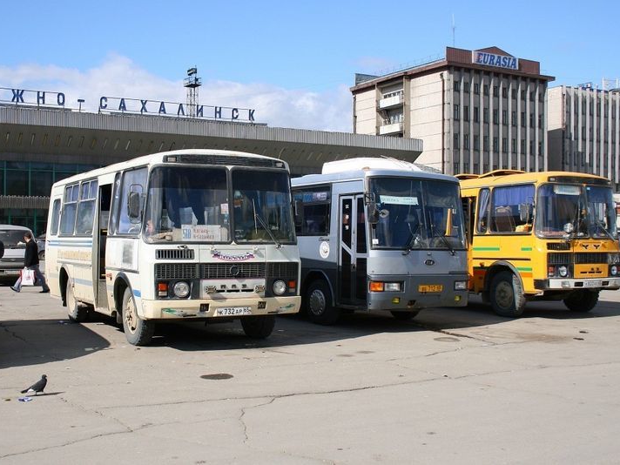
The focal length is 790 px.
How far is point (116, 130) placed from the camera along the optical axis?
51.0 metres

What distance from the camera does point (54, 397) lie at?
28.5 feet

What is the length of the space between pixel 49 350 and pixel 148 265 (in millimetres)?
2313

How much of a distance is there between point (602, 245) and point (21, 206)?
42165 millimetres

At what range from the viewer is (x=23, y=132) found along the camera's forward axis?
49.0 m

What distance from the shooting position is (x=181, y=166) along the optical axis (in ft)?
38.2

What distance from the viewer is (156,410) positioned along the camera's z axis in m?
7.99

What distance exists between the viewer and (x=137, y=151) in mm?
53923

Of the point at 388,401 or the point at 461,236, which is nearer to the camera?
the point at 388,401

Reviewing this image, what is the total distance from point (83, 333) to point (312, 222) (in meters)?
4.96

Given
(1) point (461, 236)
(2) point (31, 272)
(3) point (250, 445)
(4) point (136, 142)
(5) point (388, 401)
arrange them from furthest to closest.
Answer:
(4) point (136, 142) > (2) point (31, 272) > (1) point (461, 236) > (5) point (388, 401) > (3) point (250, 445)

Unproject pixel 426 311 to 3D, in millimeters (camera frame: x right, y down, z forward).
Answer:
(2776, 1882, 18841)

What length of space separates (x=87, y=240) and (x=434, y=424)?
29.2 ft

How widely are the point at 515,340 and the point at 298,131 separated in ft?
150

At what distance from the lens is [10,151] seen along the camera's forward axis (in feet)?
165

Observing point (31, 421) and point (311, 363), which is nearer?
point (31, 421)

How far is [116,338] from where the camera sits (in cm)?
1349

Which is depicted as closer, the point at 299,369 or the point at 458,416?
the point at 458,416

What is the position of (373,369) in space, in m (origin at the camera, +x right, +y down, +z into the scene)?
(0.84, 1.83, 10.53)

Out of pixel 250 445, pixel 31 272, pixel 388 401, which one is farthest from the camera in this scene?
pixel 31 272

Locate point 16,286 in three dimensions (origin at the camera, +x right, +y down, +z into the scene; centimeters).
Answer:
(-855, 158, 2304)

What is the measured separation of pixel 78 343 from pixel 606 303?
46.5 feet

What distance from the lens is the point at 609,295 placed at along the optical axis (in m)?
24.0
